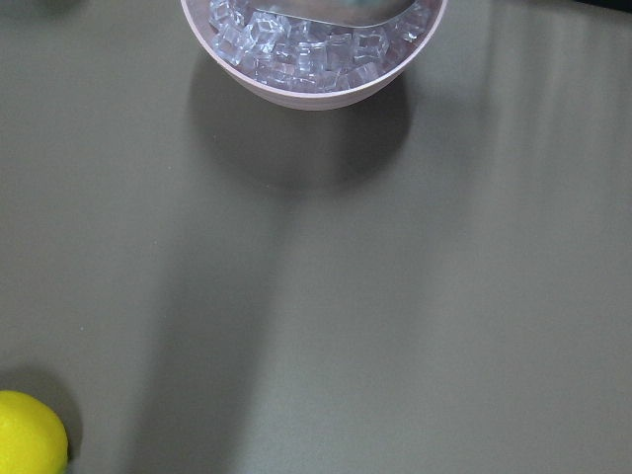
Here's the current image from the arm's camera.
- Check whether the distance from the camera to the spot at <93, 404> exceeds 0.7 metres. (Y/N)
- N
